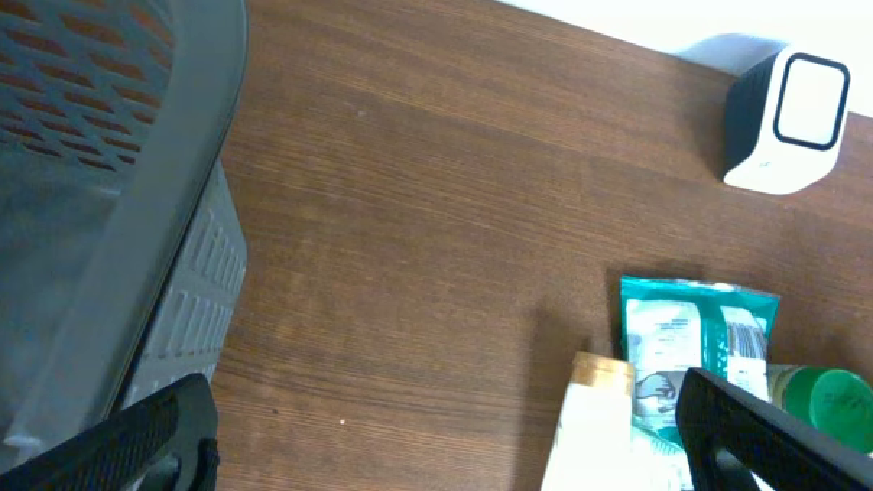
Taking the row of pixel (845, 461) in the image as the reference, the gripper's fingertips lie above it.
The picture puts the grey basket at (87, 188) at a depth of 34.8 cm.
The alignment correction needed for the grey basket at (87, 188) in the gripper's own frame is 27.3 cm to the left and 5.1 cm down.
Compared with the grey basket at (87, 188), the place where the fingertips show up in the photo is lower.
